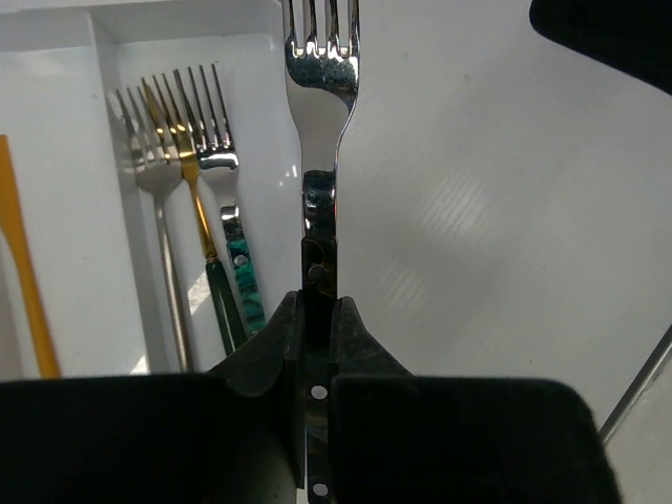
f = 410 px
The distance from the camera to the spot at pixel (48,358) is 232 millimeters.
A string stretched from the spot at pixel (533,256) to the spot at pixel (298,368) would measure 246 millimeters.
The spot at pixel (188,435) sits 36 millimeters from the camera.
